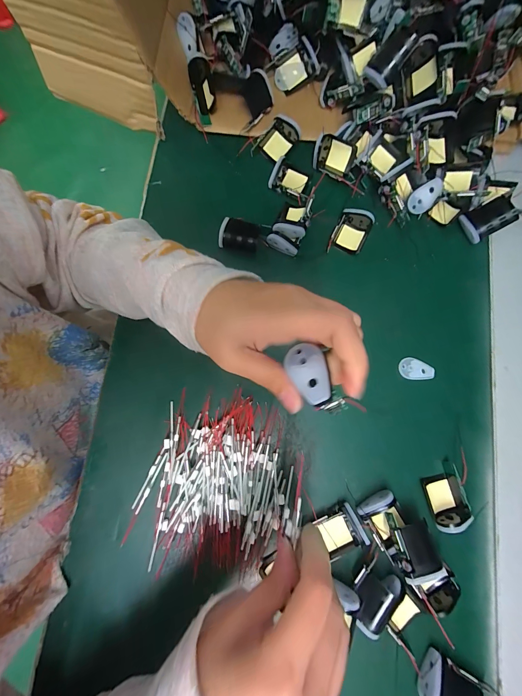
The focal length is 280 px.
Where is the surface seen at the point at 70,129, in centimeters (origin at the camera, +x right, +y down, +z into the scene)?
(-87.8, -100.6, 131.3)

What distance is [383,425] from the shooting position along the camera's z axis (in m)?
0.292

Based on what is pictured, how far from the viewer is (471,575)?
10.38 inches

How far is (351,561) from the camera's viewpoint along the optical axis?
0.851ft

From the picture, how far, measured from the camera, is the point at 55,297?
0.815 feet

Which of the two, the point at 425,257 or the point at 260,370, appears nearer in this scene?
the point at 260,370

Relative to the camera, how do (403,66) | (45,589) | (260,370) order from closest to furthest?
(260,370) < (45,589) < (403,66)

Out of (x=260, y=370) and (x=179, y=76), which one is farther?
(x=179, y=76)

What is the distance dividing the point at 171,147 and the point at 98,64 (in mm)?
99

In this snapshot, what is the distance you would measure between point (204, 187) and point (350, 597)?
435 mm

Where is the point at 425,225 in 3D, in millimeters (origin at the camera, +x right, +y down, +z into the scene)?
(188, -140, 325)

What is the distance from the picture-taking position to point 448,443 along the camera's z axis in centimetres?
28.5

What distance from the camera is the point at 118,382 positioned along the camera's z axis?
295 mm

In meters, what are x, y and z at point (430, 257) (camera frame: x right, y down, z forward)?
(0.191, -0.102, 0.321)

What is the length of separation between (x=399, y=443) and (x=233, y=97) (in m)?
0.436

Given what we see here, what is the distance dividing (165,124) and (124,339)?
10.06 inches

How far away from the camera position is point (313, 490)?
0.912 ft

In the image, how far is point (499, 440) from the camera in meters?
0.287

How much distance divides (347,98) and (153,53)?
0.207 m

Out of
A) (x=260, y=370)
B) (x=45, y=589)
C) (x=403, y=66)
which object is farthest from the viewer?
(x=403, y=66)

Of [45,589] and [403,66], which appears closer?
[45,589]

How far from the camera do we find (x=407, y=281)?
0.316 meters

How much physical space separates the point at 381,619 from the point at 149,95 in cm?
53.7
